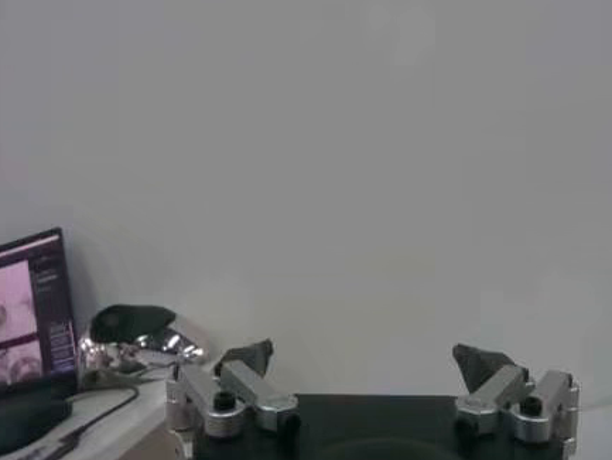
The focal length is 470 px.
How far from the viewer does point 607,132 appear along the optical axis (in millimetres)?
597

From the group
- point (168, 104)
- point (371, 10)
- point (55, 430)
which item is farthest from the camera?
point (168, 104)

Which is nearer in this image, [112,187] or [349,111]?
[349,111]

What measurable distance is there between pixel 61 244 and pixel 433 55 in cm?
64.7

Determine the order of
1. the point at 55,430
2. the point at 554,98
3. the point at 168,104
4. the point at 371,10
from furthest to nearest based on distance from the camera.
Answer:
the point at 168,104 → the point at 371,10 → the point at 554,98 → the point at 55,430

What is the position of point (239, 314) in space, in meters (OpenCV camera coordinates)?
(-0.101, 0.132, 0.731)

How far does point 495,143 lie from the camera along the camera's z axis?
0.63m

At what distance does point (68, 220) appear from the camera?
0.80 meters

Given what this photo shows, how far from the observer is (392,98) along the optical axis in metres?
0.67

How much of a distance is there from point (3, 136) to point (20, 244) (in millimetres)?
187

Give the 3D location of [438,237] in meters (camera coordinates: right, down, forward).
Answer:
(0.192, 0.010, 0.656)

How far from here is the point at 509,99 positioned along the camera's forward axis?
24.75 inches

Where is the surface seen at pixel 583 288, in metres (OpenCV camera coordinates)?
(0.383, 0.080, 0.608)

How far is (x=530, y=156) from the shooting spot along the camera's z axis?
0.62 metres

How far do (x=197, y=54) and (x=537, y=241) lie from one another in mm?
581

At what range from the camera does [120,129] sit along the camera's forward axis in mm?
776

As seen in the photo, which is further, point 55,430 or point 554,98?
point 554,98

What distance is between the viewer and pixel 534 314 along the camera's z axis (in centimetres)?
62.4

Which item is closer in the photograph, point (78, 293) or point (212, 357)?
point (212, 357)

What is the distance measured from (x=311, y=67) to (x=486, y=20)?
10.15 inches

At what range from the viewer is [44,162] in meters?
0.81

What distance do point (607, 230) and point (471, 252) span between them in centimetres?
18.4

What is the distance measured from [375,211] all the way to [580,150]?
29.5 centimetres
